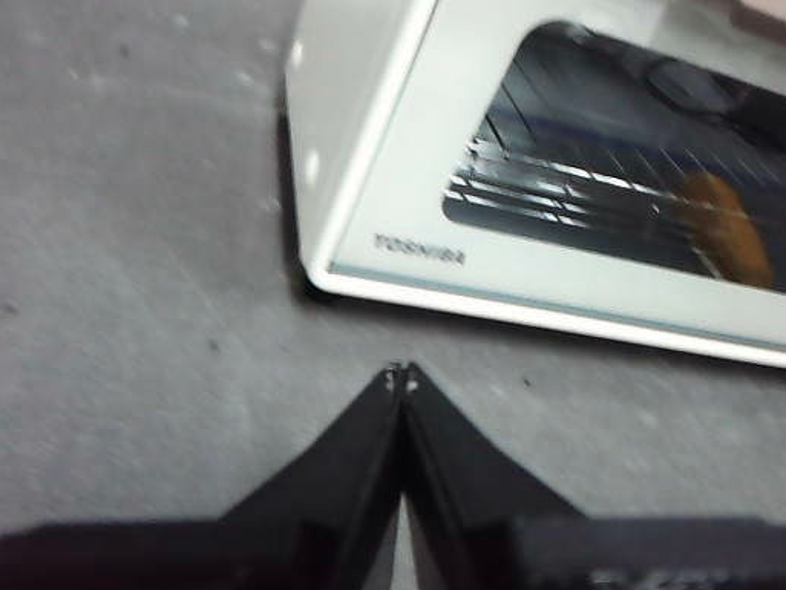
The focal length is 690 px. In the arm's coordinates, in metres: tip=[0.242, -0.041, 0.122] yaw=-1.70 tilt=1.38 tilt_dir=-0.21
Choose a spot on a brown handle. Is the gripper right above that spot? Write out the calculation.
Brown handle: pixel (772, 8)
Spot straight below the gripper: below the image
Offset right in the image ~ 0.098 m
Offset up in the image ~ 0.140 m
Image right, in the arm's axes = (cos(yaw), sin(yaw)) = (cos(-1.70), sin(-1.70)) = (-0.129, -0.992)
Image up, in the arm's axes = (-sin(yaw), cos(yaw)) = (0.992, -0.129)
Move = offset right * image right + offset up * image up = 0.098 * (-0.129, -0.992) + 0.140 * (0.992, -0.129) = (0.126, -0.115) m
New position = tip + move = (0.242, -0.041) + (0.126, -0.115) = (0.368, -0.156) m
Distance to move = sqrt(0.126**2 + (-0.115)**2) = 0.171 m
Lined up (within 0.02 m)? 0.171 >= 0.02, so no
